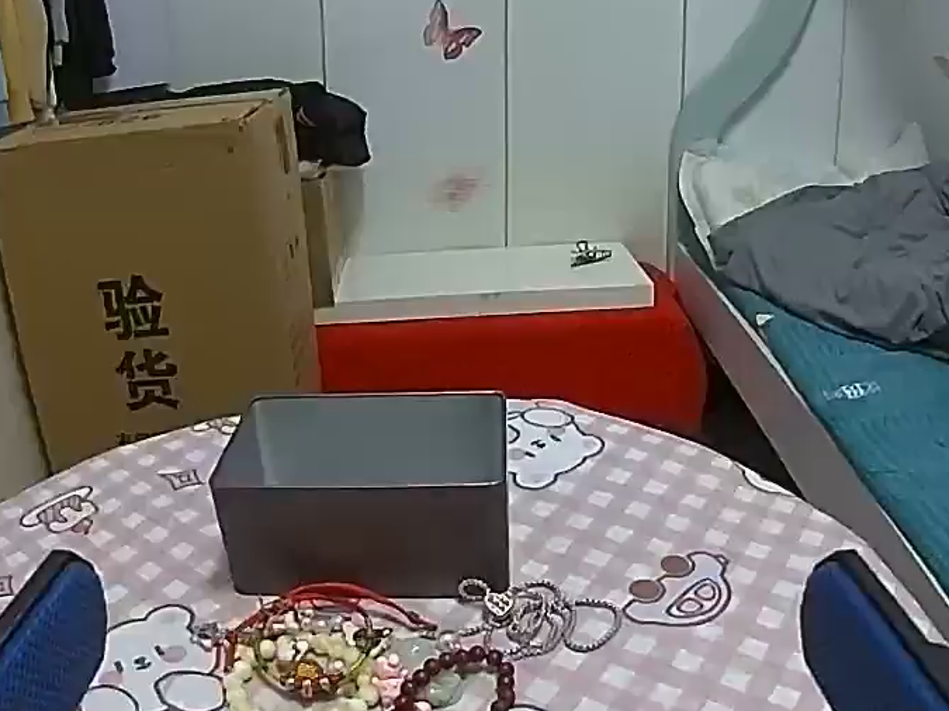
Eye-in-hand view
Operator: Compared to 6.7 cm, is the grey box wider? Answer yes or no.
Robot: yes
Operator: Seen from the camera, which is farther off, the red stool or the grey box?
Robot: Looks like the red stool.
